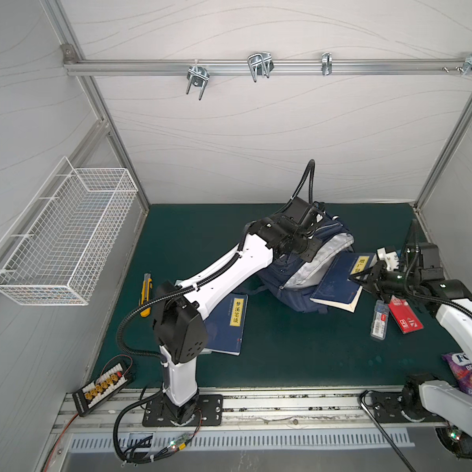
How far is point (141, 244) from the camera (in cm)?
113.5
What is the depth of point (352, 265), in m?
0.817
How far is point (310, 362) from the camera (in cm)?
83.7
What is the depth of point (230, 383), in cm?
79.2
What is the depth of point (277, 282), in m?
0.856
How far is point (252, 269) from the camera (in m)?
0.542
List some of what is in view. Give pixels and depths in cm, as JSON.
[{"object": "green mat", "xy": [166, 231], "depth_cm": 115.9}]
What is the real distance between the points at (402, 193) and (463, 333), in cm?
83.8
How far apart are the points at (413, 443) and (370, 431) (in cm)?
10.3
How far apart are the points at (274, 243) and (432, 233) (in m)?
0.936
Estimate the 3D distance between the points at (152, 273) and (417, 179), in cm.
109.6
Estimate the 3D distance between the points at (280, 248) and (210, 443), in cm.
53.8
